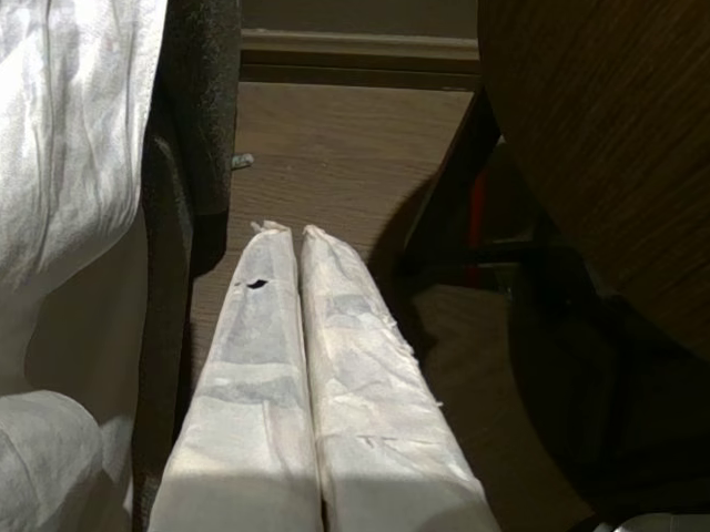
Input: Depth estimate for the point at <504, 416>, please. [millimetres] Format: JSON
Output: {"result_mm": 752}
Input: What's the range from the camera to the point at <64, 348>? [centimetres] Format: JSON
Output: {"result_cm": 28.1}
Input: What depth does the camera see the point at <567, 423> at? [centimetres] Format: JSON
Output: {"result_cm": 75.7}
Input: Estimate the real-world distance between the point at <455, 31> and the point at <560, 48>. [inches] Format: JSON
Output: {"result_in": 20.6}
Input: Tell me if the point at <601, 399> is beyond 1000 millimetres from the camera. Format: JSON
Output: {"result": false}
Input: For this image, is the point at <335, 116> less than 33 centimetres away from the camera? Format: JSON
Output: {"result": false}
